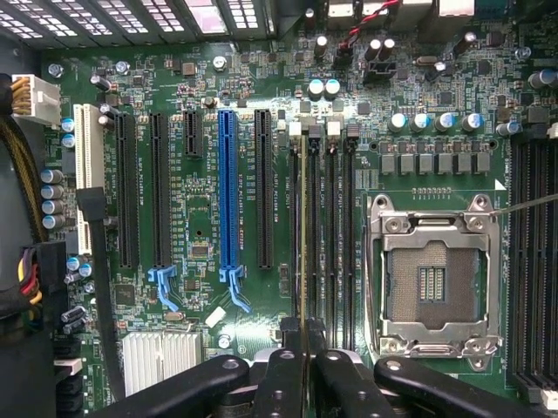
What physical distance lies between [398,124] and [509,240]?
0.304 feet

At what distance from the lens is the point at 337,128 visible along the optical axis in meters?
0.18

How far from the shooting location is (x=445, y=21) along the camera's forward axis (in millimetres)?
169

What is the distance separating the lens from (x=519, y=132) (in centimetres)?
18.6

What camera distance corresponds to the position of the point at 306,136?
195mm

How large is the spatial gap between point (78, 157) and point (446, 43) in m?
0.22

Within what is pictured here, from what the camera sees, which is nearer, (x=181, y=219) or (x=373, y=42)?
(x=373, y=42)

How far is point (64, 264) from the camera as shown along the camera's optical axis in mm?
206

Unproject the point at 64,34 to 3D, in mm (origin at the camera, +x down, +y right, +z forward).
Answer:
(-100, -119, 188)

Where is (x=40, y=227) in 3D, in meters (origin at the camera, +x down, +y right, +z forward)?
(0.009, -0.144, 0.206)

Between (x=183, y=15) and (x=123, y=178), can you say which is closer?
(x=183, y=15)

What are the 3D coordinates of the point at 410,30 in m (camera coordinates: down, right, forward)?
(-0.103, 0.075, 0.192)

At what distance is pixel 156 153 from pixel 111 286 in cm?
8.7

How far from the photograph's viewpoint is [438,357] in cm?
19.5

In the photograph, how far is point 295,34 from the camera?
0.20 metres

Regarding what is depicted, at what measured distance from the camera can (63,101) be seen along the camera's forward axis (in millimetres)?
206

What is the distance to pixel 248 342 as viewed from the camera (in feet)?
0.67

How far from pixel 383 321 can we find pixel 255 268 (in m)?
0.08

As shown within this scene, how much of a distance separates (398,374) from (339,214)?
109mm

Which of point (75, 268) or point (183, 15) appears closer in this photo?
point (183, 15)

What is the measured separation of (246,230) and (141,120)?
9.1cm
